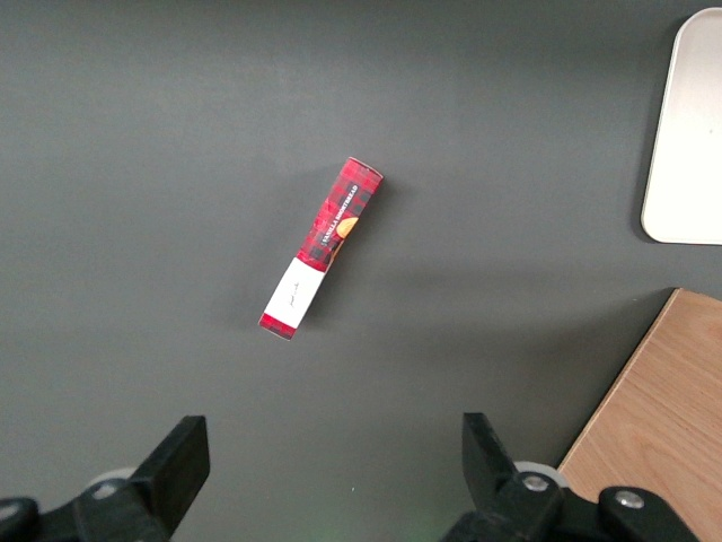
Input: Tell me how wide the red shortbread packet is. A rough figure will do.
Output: about 37 mm
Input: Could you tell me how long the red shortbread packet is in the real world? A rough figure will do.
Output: about 215 mm
